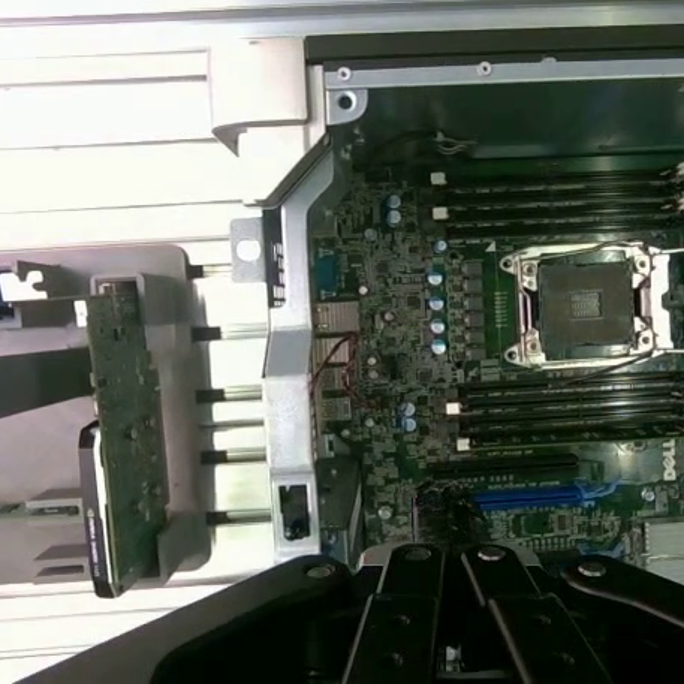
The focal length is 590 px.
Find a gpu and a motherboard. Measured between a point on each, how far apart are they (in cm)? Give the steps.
Gpu: pixel (124, 445), depth ≈ 31.1 cm
Motherboard: pixel (391, 265), depth ≈ 35.6 cm
Gap across the image ≈ 17.2 cm
Depth gap = 35.6 - 31.1 = 4.5 cm
Distance = sqrt(gap across the image^2 + depth gap^2) = sqrt(17.2^2 + 4.5^2) = 17.8 cm
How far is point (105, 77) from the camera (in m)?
0.368
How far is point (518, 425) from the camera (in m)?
0.360
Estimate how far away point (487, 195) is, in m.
0.354
